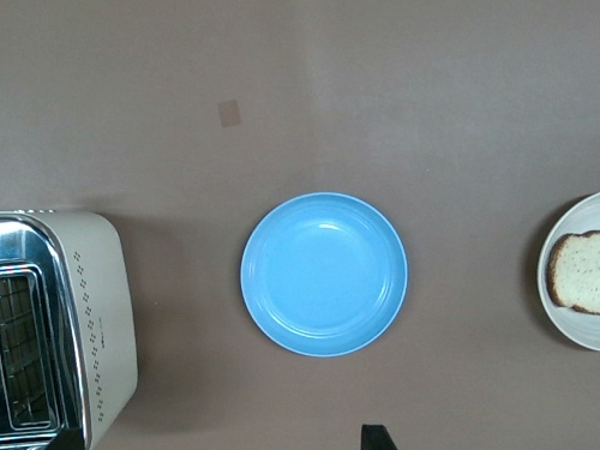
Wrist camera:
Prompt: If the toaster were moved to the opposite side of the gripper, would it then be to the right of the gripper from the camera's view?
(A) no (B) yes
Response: (B) yes

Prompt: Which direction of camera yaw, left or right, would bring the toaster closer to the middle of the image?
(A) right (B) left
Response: (B) left

